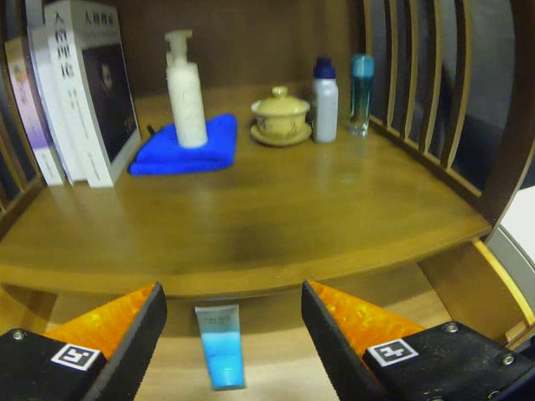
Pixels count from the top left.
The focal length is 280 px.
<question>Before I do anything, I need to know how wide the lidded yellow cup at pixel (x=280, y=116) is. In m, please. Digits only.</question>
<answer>0.07</answer>
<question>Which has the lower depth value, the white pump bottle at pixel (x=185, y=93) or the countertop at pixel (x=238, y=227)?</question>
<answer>countertop</answer>
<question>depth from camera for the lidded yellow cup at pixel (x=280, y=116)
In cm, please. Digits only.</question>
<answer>37</answer>
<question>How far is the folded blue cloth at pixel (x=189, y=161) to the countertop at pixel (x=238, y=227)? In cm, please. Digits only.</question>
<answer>14</answer>
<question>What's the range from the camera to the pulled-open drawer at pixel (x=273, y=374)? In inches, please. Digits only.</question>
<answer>8</answer>
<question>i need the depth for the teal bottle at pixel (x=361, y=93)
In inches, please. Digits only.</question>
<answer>15</answer>
